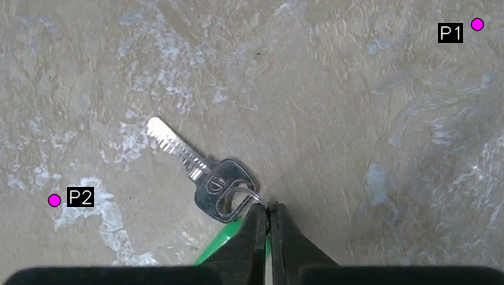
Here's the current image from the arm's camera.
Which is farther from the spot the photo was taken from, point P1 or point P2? point P2
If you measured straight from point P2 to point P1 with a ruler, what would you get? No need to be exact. about 7 inches
